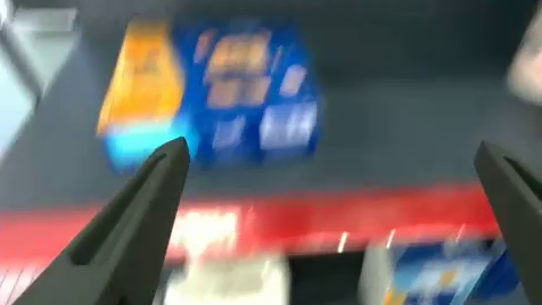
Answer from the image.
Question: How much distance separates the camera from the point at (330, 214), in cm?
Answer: 28 cm

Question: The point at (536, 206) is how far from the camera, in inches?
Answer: 3 in

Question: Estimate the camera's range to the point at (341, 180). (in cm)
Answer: 28 cm

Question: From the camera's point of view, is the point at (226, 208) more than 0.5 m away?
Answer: nope

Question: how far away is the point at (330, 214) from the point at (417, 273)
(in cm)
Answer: 28 cm

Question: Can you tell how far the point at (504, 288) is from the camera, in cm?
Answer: 63 cm

